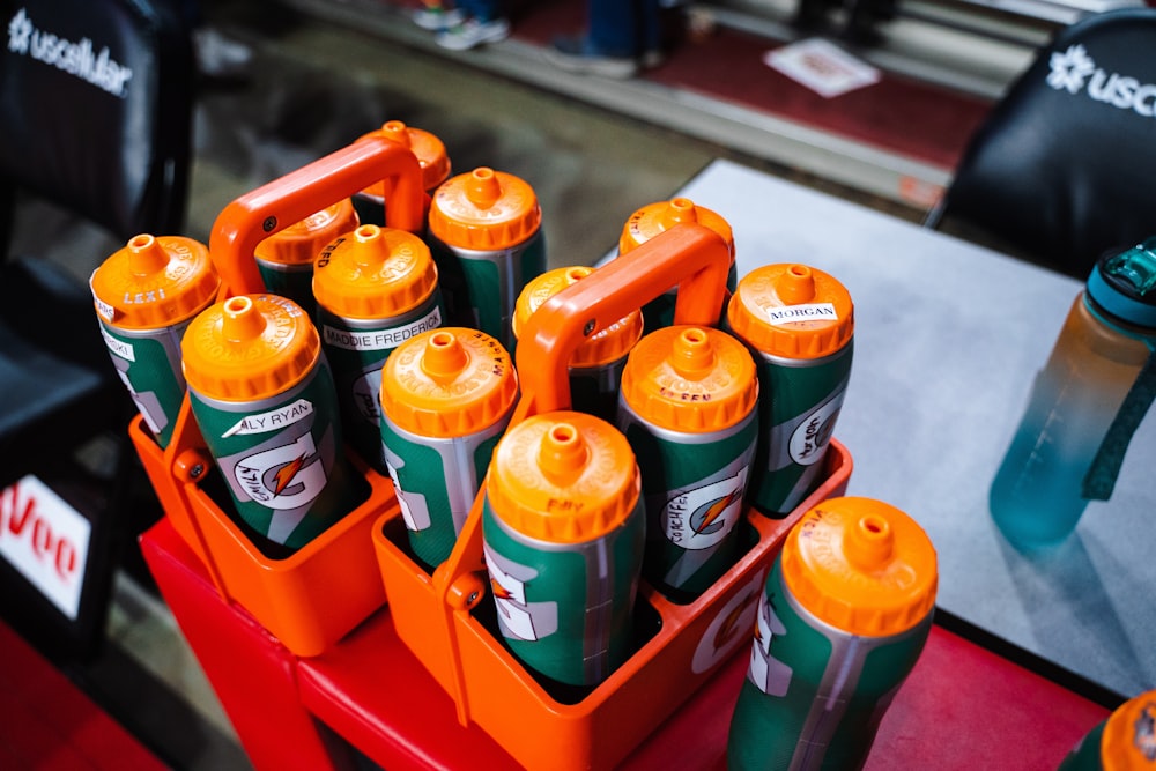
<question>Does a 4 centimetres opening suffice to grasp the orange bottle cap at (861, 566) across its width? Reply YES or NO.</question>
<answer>NO.</answer>
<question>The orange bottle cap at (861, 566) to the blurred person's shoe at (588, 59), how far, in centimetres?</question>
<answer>226.6</answer>
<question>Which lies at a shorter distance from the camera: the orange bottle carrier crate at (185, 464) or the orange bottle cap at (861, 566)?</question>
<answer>orange bottle cap</answer>
